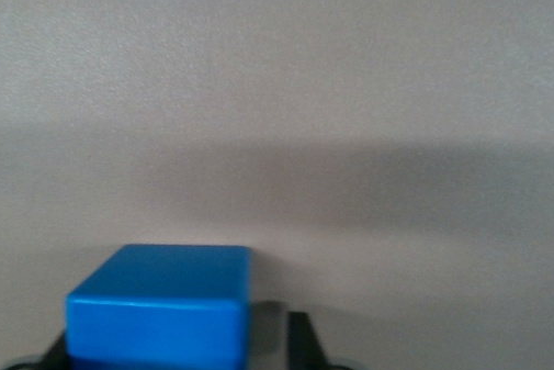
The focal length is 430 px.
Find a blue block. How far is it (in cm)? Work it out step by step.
Position in the image: (158, 320)
Edge pixels: (67, 341), (246, 341)
Span in pixels = 246 - 67 = 179 px
Actual span ≈ 5.0 cm
Distance from the camera = focal length · actual span / span in pixels = 430 · 5.0 / 179 = 12.0 cm
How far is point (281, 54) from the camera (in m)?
0.147
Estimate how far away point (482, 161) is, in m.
0.145
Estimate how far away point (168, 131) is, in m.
0.154
